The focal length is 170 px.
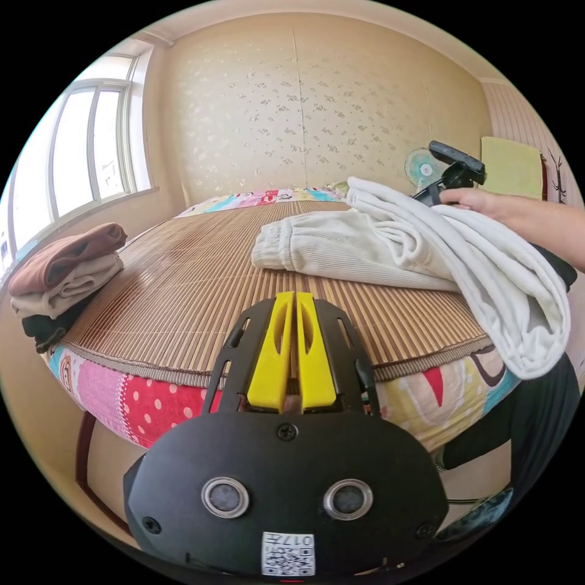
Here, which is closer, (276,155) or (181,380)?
(181,380)

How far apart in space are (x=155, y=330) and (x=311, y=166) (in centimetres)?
189.6

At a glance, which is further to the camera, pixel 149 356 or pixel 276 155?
pixel 276 155

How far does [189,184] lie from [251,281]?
2.129 metres

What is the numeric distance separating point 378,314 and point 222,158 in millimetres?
2068

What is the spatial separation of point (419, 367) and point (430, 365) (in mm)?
13

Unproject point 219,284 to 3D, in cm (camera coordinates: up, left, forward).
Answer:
(2.2, 12.0, 25.3)

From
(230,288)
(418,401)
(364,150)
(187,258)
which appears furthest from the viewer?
(364,150)

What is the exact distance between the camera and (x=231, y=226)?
0.527m

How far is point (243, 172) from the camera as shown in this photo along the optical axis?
146.6cm

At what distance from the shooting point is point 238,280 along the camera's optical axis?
0.846ft

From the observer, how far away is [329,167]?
1.432m

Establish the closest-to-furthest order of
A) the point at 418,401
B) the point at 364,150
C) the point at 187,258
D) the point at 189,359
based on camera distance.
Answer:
the point at 418,401 < the point at 189,359 < the point at 187,258 < the point at 364,150

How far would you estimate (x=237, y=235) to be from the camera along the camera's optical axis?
445 millimetres

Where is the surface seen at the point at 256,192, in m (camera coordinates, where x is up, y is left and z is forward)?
(1.085, 0.401, 1.554)

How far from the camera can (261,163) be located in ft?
4.648

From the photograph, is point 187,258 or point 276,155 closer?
point 187,258

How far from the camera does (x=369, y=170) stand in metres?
1.414

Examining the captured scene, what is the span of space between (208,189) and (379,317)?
2153 millimetres

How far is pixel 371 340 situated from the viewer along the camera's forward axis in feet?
0.510

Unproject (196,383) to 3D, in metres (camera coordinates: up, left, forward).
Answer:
(-0.078, 0.091, 0.131)

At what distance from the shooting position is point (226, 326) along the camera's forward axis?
7.21 inches

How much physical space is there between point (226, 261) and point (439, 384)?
364mm
